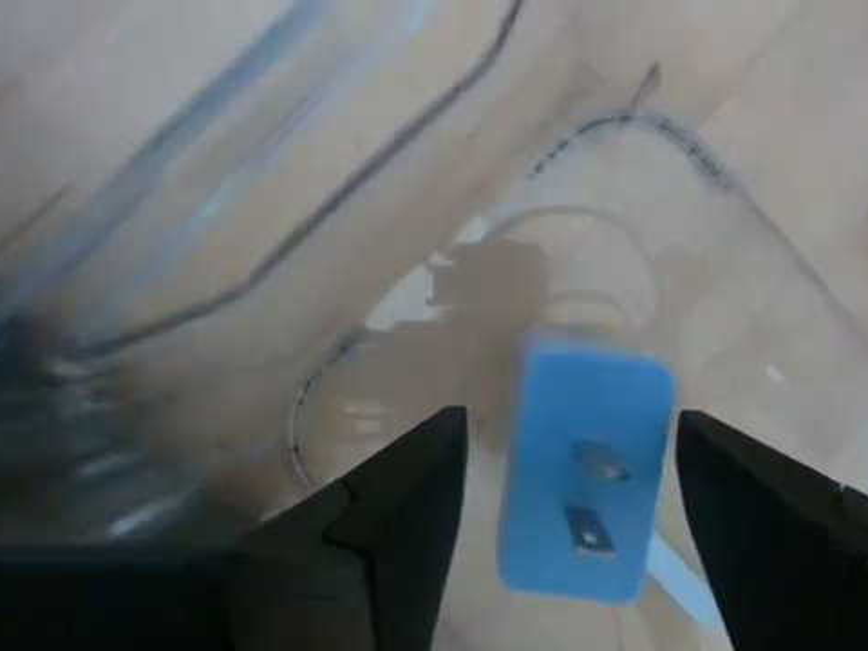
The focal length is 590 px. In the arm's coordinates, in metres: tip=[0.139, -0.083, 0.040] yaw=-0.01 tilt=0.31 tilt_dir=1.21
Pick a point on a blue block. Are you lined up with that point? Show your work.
Blue block: pixel (586, 465)
Going straight down, the gripper lands at: (567, 430)
Error right in the picture ~ 0.004 m
Error up in the picture ~ -0.007 m
Picture right, in the arm's axes = (cos(yaw), sin(yaw)) = (cos(-0.01), sin(-0.01)) = (1.000, -0.010)
Picture up, in the arm's axes = (-sin(yaw), cos(yaw)) = (0.010, 1.000)
Move = error right * picture right + error up * picture up = 0.004 * (1.000, -0.010) + (-0.007) * (0.010, 1.000) = (0.004, -0.007) m
Goal = tip + move = (0.139, -0.083) + (0.004, -0.007) = (0.143, -0.090) m
Distance to move = sqrt(0.004**2 + (-0.007)**2) = 0.008 m
Lined up (within 0.02 m)? 0.008 < 0.02, so yes
